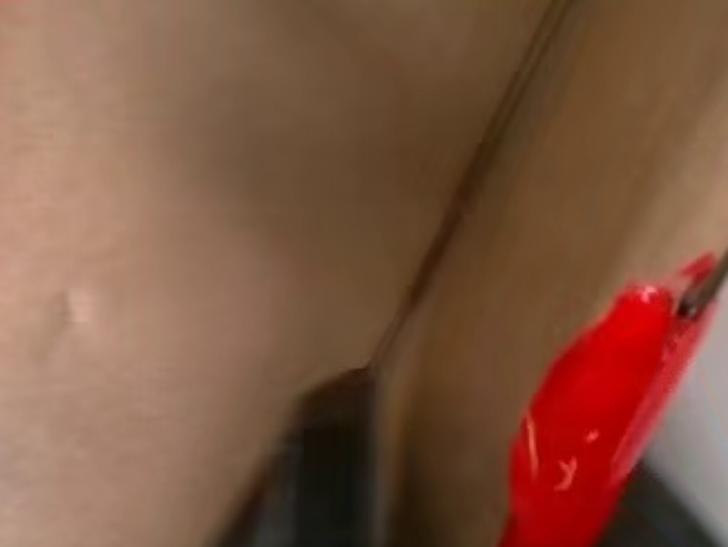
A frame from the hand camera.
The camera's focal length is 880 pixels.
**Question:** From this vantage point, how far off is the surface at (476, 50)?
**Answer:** 8.1 cm

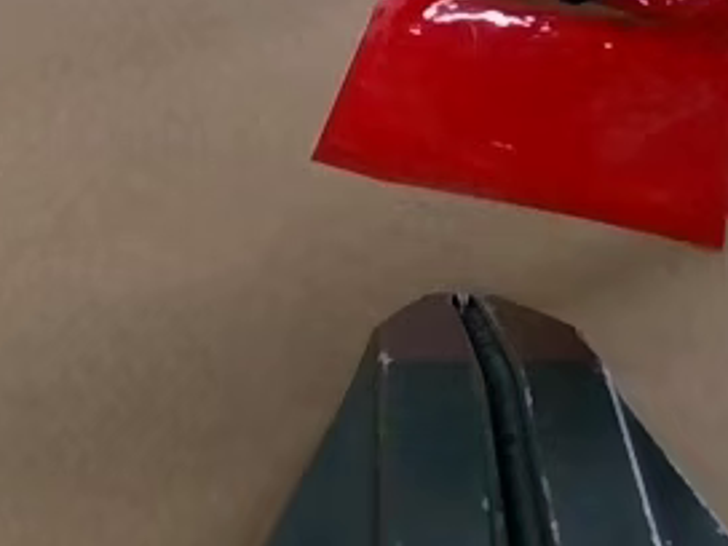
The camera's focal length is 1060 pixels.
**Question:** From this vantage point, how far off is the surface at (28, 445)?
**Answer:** 9.3 cm

